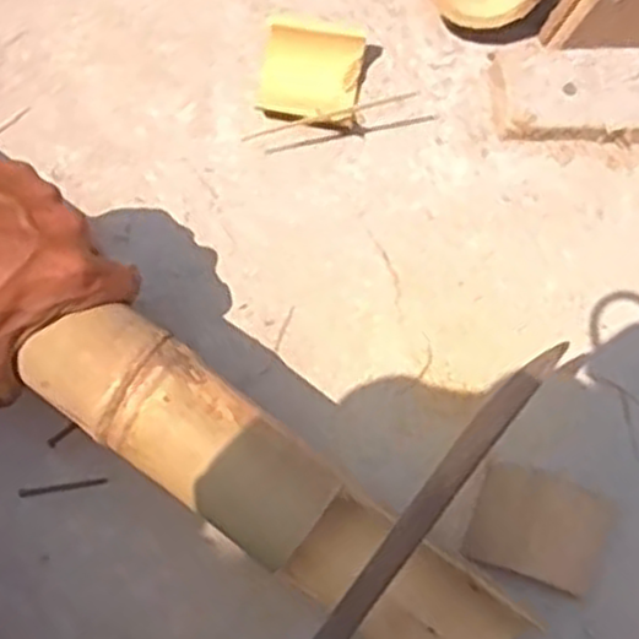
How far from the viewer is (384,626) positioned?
46.9 centimetres

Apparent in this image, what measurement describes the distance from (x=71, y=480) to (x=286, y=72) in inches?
11.22

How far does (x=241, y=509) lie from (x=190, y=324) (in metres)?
0.177

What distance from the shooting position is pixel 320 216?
0.591 meters

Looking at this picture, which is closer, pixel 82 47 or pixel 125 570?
pixel 125 570

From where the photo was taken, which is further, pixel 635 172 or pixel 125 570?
pixel 635 172

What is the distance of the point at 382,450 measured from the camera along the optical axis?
56.6 cm

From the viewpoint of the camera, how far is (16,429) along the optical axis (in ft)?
1.761

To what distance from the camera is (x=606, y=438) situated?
0.582 meters

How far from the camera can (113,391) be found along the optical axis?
16.66 inches

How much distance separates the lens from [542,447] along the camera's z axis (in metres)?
0.573

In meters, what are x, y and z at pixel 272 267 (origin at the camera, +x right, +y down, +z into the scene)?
(-0.030, -0.032, 0.581)

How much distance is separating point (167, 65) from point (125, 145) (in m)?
0.060

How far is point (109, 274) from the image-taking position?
1.421 feet

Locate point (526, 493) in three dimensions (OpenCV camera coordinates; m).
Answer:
(0.112, 0.097, 0.528)

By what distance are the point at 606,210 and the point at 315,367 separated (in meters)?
0.211

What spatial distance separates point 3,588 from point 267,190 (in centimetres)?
29.0

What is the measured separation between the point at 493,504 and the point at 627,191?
22.2cm

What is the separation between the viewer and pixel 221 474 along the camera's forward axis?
0.421 metres

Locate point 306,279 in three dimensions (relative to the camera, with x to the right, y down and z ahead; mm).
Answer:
(-10, -25, 581)
